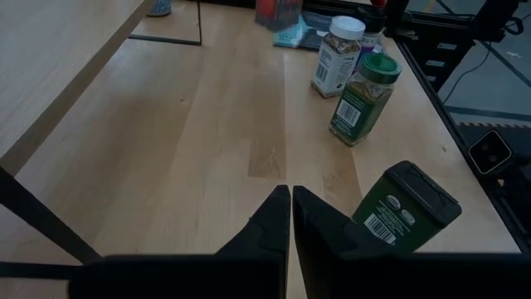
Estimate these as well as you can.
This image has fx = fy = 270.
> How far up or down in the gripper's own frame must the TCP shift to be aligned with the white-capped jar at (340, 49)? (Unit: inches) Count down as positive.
-2.4
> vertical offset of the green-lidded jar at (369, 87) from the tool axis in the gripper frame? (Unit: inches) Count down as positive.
-0.8
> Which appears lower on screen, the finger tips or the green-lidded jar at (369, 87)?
the finger tips
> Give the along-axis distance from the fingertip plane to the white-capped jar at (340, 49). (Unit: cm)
28.7
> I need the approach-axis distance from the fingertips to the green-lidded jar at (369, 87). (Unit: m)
0.201
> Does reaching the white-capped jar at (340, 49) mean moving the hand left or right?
right
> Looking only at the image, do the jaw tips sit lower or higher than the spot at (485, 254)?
higher
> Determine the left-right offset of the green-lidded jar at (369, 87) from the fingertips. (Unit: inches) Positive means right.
3.9
